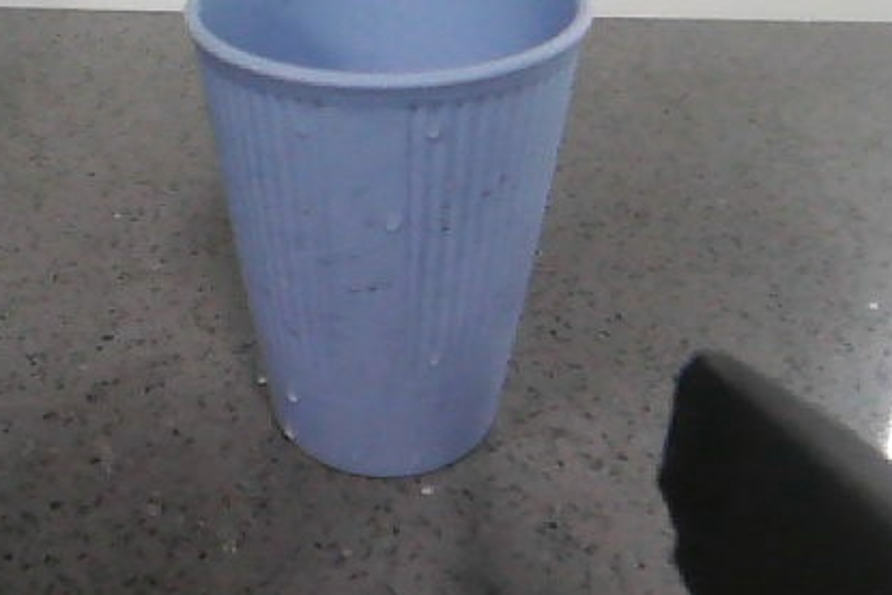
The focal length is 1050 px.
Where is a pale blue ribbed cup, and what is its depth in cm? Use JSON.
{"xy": [385, 76], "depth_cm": 18.0}
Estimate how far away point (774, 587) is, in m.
0.095
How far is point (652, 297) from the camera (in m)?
0.300
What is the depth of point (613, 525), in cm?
22.9
